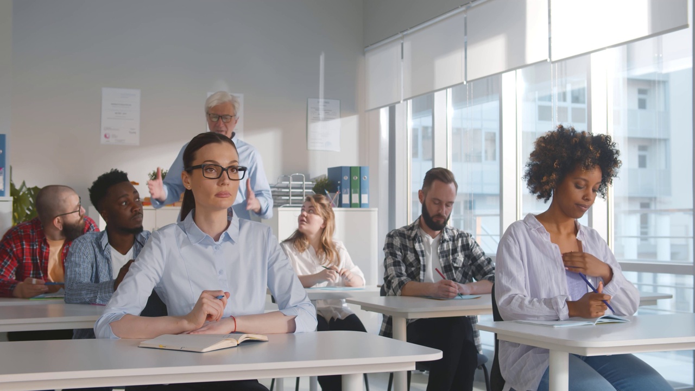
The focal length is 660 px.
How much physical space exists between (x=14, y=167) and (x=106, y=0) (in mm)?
1543

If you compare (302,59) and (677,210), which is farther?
(302,59)

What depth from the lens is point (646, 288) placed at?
158 inches

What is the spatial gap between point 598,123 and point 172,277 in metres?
3.17

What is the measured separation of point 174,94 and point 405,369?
4554 mm

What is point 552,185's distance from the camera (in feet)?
7.91

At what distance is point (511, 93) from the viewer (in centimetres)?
486

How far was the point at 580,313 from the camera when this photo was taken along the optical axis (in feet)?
7.11

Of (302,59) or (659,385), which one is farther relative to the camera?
(302,59)

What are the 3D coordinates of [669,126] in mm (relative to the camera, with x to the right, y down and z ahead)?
(1884, -405, 3881)

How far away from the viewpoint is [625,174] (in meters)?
4.11

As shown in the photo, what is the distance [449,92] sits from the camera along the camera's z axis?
5.52 m

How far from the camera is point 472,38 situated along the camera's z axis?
16.4 ft

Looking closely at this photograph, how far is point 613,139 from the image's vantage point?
4.14m

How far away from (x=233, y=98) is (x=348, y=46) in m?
2.97

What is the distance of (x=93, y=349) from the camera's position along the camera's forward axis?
163 centimetres

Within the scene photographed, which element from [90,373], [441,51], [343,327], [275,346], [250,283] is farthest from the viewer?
[441,51]

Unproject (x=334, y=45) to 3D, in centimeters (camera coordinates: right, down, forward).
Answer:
(-13, -141, 627)

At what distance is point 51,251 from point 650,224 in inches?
132

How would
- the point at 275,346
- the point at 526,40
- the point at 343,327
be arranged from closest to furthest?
the point at 275,346 < the point at 343,327 < the point at 526,40

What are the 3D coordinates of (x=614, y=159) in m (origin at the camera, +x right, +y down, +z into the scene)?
(0.97, -0.13, 2.41)

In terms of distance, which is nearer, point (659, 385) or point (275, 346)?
point (275, 346)

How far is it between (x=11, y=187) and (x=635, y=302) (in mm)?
4261
